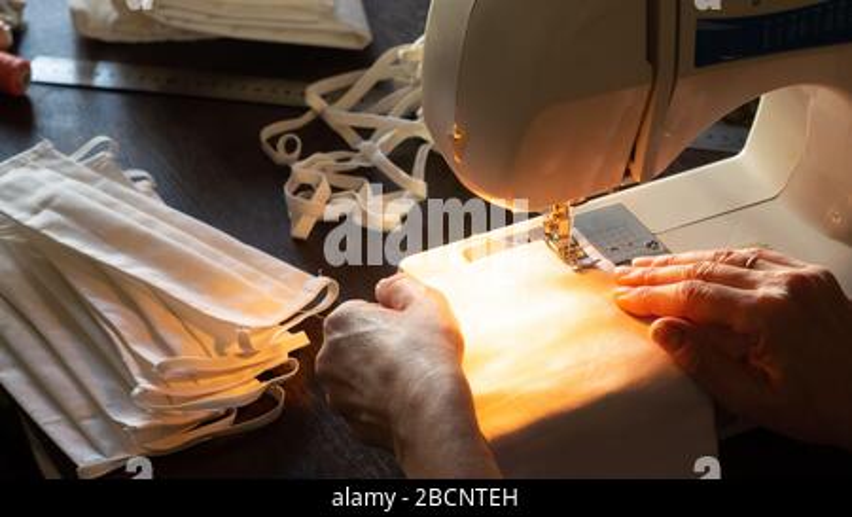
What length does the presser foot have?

Approx. 1.5 inches.

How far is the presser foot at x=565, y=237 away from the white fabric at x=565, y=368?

Approx. 3.8 inches.

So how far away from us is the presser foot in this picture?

Approx. 34.4 inches.

